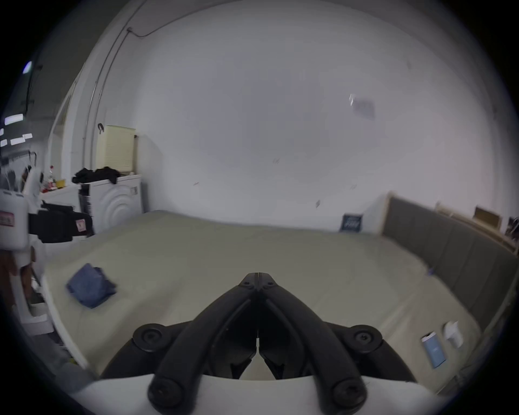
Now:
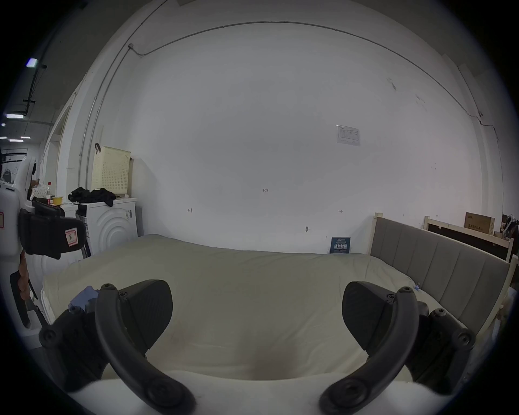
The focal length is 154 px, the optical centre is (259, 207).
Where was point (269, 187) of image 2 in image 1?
[279, 158]
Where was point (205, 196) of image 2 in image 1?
[212, 168]
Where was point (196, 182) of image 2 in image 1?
[203, 154]
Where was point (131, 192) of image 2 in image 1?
[136, 168]
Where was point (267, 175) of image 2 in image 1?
[277, 146]
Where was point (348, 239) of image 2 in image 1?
[360, 216]
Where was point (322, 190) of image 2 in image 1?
[334, 163]
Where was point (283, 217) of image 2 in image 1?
[294, 190]
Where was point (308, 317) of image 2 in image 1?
[320, 295]
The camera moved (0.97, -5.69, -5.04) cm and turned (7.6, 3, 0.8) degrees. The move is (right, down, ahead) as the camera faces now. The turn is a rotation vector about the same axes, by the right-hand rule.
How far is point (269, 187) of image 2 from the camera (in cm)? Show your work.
In image 1: (279, 158)
Lens distortion: small
With the camera's turn undone = (279, 158) rotated by (-7.6, -3, -0.8) degrees = (270, 180)
Shift in y = 180 - 187 = -7 px, too small to triangulate
Estimated depth: about 116.0 cm
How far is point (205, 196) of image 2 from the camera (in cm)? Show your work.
In image 1: (212, 168)
Lens distortion: small
With the camera's turn undone = (212, 168) rotated by (-7.6, -3, -0.8) degrees = (204, 189)
Shift in y = 189 - 196 = -7 px, too small to triangulate
Estimated depth: about 121.7 cm
